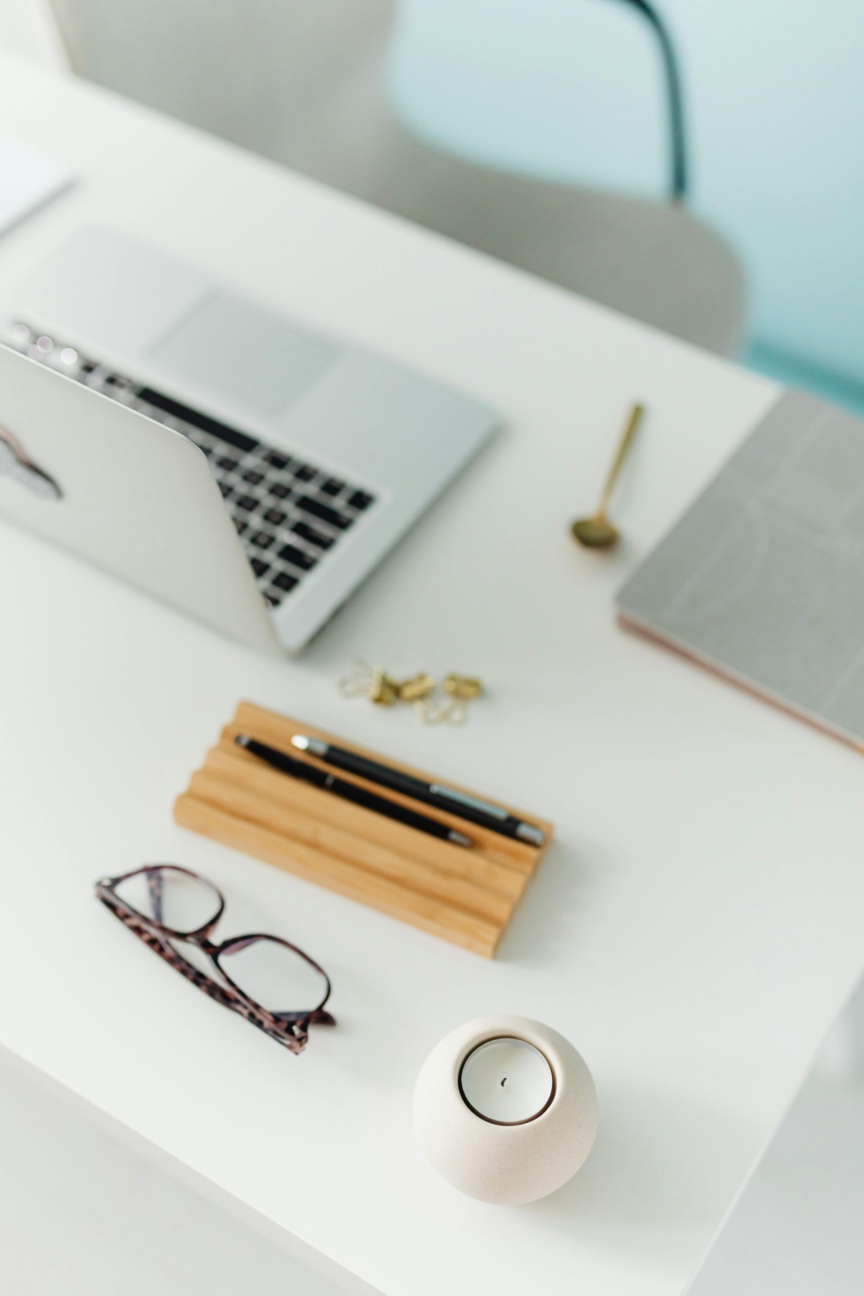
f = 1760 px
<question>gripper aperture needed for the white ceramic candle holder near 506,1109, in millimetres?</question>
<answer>About 85 mm, judging by the image.</answer>
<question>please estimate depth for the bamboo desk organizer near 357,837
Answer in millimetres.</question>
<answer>Somewhere near 900 mm.</answer>
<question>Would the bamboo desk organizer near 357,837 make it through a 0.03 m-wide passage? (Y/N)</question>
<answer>N</answer>
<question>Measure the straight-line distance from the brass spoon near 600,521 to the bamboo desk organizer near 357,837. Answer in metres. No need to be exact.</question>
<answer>My estimate is 0.26 m.</answer>
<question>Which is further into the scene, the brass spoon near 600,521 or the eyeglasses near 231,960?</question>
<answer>I think the brass spoon.</answer>
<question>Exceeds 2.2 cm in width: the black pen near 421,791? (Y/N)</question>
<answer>N</answer>
